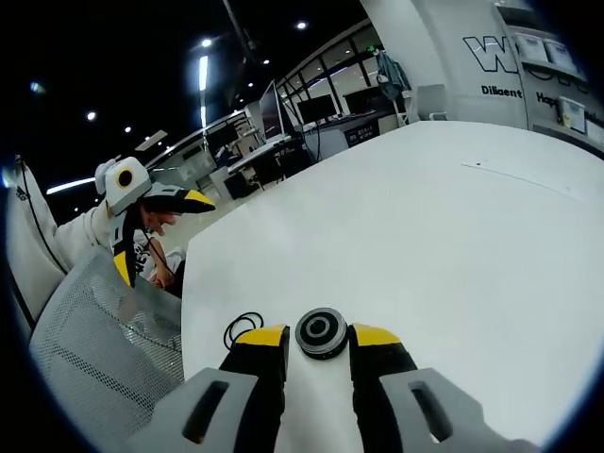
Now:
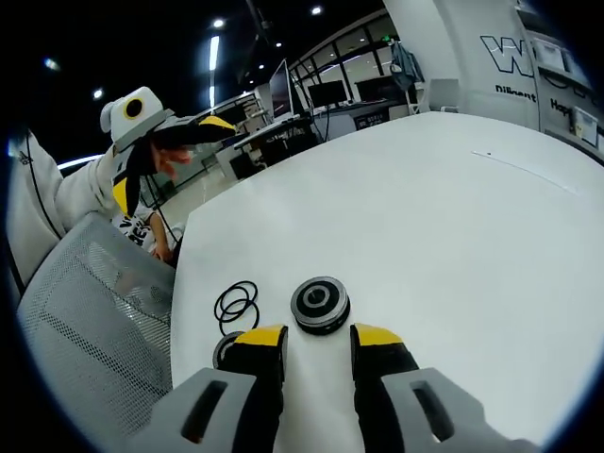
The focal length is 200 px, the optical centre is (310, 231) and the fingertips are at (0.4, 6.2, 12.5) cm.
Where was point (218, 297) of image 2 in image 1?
[226, 327]
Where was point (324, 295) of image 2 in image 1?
[324, 326]
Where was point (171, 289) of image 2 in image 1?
[178, 319]
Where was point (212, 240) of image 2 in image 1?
[215, 269]
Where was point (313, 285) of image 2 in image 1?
[315, 316]
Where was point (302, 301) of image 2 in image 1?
[305, 331]
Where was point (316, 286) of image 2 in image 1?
[317, 317]
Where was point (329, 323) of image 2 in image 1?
[330, 349]
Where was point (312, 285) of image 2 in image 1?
[314, 316]
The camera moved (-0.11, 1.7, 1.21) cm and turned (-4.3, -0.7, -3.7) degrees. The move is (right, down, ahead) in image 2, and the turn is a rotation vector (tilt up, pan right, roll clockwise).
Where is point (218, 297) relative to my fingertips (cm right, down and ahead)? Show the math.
In image 1: (226, 327)
Lens distortion: too large to triangulate
Depth ≈ 19.0 cm
Right of the camera ≈ -9.9 cm
Down from the camera ≈ 7.1 cm
From the fingertips = (right, down, depth) - fingertips = (-9.9, 7.1, 19.0) - (0.4, 6.2, 12.5) = (-10.3, 0.9, 6.5) cm
Would closing now pinch that exact spot? no
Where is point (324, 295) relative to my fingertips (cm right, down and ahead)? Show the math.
In image 1: (324, 326)
Lens distortion: too large to triangulate
Depth ≈ 13.2 cm
Right of the camera ≈ 0.9 cm
Down from the camera ≈ 4.4 cm
From the fingertips = (right, down, depth) - fingertips = (0.9, 4.4, 13.2) - (0.4, 6.2, 12.5) = (0.5, -1.8, 0.7) cm
Would closing now pinch that exact spot? maybe
